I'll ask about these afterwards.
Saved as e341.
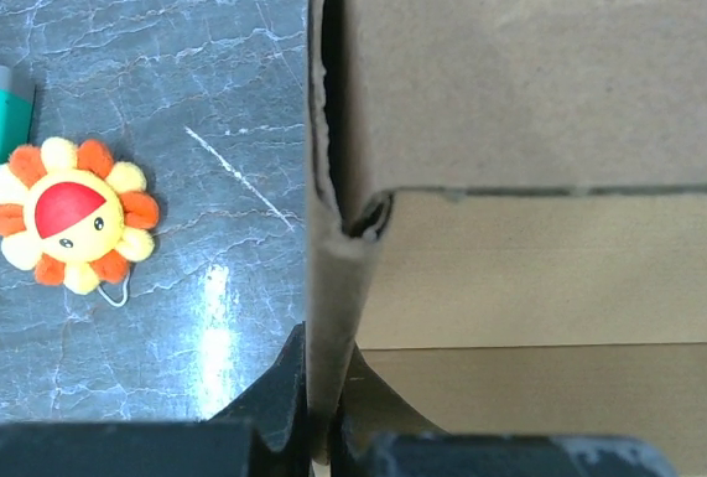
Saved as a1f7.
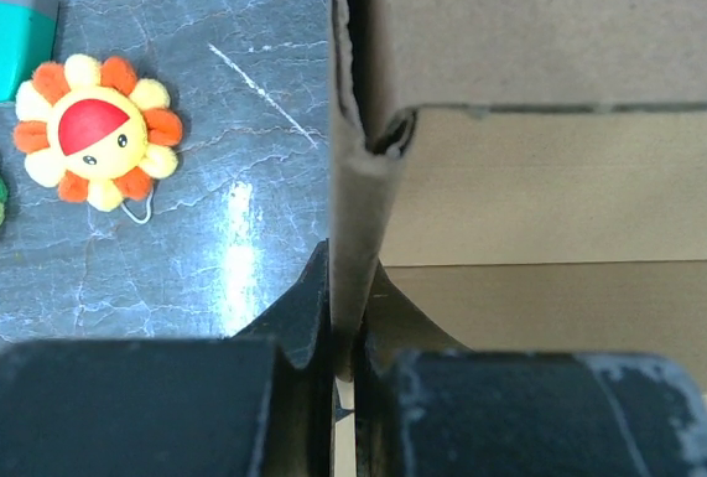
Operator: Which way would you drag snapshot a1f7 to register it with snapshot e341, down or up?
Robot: down
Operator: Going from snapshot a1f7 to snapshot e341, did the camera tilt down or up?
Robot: up
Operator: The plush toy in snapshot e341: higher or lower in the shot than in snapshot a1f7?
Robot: lower
